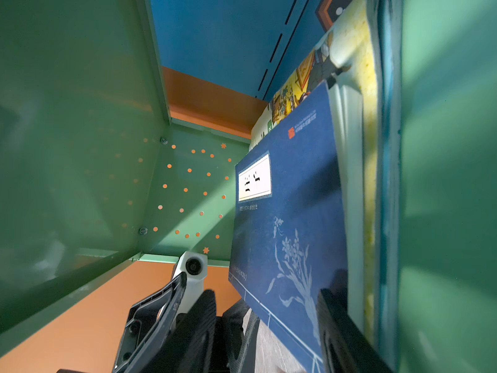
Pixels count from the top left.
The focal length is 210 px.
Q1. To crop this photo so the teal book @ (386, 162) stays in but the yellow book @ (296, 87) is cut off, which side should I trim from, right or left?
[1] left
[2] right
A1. 1

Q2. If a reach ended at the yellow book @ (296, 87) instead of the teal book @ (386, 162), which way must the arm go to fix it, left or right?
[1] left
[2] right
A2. 2

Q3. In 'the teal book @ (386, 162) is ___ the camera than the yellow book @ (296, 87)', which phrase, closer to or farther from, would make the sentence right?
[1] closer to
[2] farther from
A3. 1

